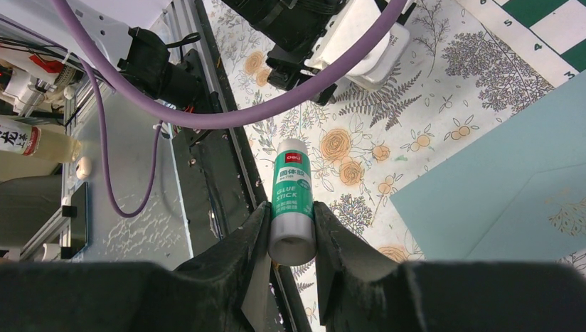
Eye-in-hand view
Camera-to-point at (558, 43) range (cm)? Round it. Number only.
26

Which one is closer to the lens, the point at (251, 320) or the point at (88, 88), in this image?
point at (251, 320)

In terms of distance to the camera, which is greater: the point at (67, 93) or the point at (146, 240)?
point at (67, 93)

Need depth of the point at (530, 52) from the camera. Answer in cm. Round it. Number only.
27

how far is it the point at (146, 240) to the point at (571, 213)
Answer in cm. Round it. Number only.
56

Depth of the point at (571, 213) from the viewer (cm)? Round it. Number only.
23

